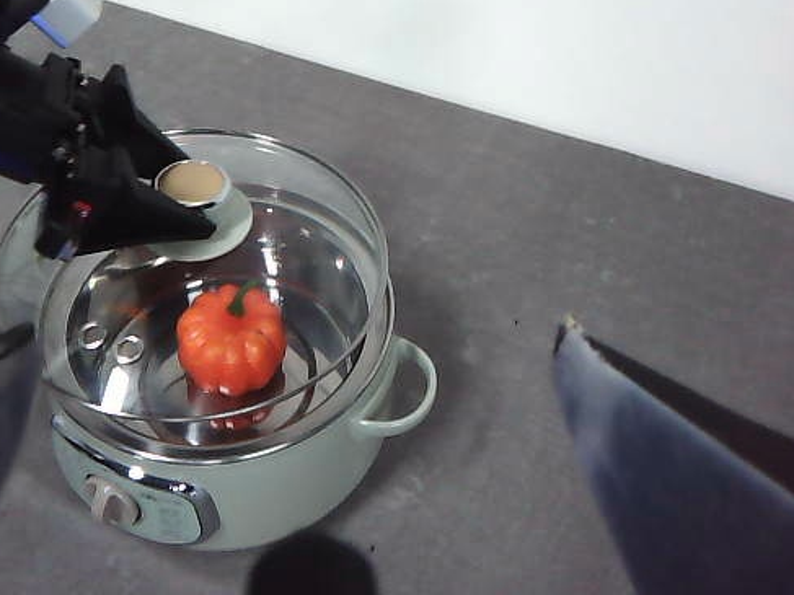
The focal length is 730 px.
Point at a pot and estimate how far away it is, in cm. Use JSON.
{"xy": [173, 463], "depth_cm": 41.1}
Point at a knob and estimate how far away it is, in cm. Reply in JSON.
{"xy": [114, 506], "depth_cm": 43.7}
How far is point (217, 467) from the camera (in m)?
0.412
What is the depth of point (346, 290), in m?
0.551
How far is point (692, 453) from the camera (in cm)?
9.4
